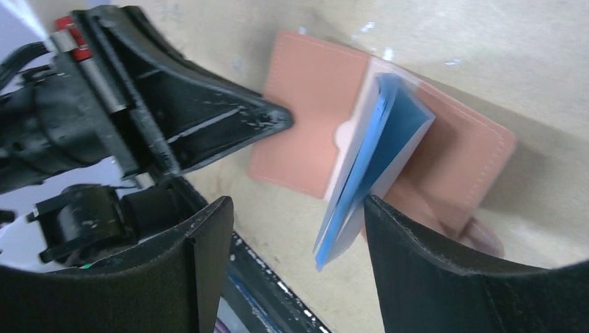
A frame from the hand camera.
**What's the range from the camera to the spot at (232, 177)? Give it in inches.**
approximately 13.4 inches

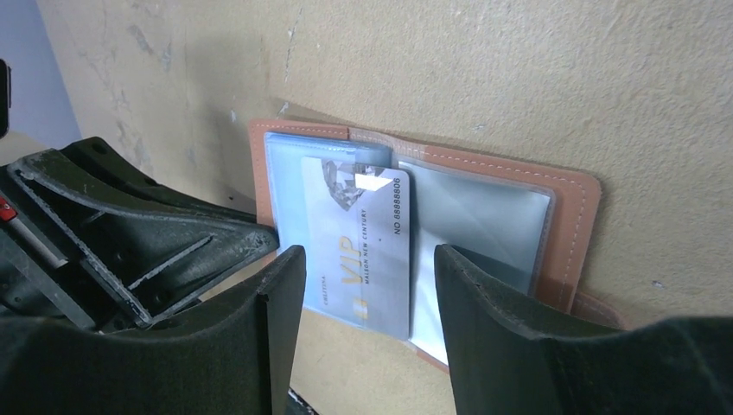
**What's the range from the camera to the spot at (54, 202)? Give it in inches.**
approximately 7.0 inches

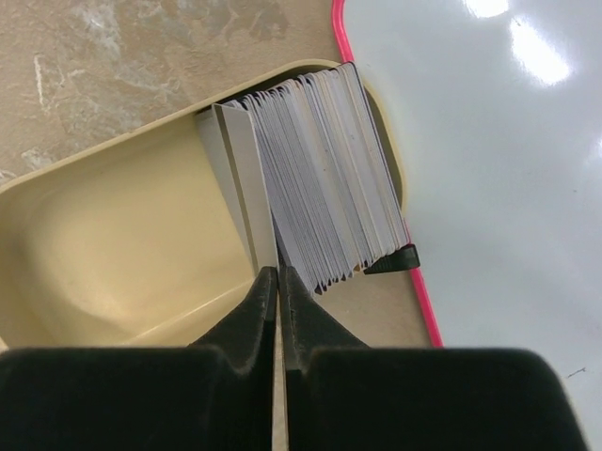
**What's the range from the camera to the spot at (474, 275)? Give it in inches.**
approximately 8.9 inches

